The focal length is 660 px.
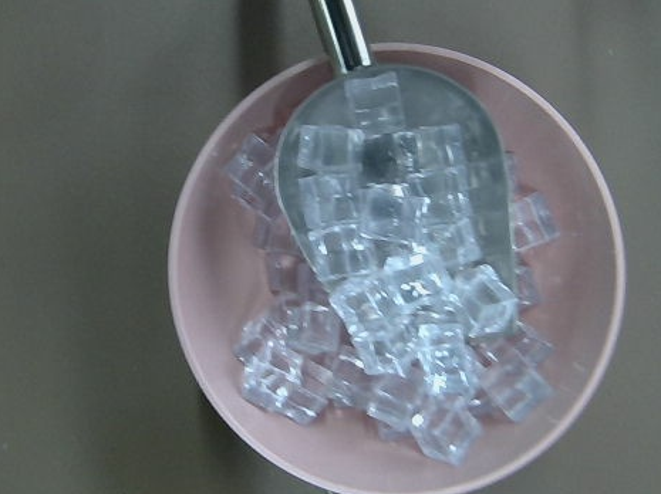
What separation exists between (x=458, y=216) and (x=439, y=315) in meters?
0.046

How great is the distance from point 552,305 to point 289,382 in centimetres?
13.9

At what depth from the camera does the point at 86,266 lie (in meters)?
0.376

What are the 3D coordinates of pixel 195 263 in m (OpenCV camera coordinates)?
(-0.063, 0.008, 0.304)

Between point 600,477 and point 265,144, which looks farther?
point 600,477

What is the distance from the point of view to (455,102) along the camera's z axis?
11.40 inches

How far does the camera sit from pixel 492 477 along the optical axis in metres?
0.295

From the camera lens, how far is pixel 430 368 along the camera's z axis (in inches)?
11.97

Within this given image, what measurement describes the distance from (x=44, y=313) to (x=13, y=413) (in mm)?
61

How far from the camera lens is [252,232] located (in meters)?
0.355

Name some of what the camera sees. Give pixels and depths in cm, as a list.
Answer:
- pink ice bowl [393, 276]: 30.0 cm

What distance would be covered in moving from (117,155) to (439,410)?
0.746 feet

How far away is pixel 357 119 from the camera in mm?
293

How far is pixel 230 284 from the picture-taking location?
34.3cm

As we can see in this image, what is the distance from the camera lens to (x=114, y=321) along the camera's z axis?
1.236ft

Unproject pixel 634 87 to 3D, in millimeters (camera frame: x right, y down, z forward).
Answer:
(178, -94, 395)

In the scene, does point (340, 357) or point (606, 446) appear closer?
point (340, 357)

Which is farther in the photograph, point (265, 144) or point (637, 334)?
point (637, 334)
